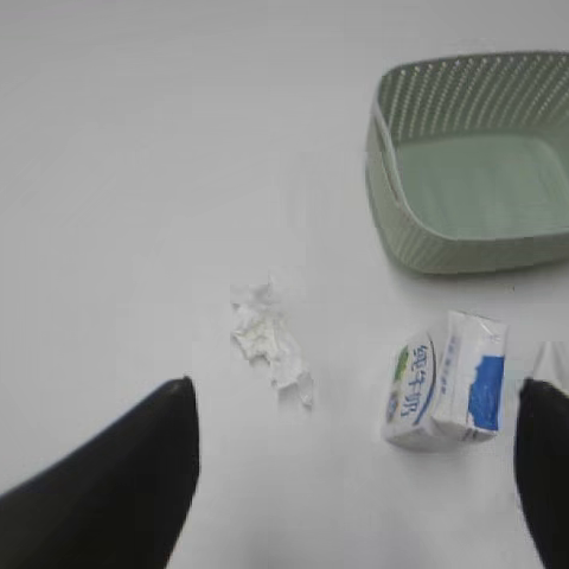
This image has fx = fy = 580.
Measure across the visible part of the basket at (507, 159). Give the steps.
True size ≈ 16.3 cm
Edges: (512, 53), (527, 264)
Size in pixels = √((527 - 512)² + (264 - 53)²) = 212 px
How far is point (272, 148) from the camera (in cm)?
48.7
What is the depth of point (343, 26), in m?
0.56
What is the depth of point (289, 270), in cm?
44.4
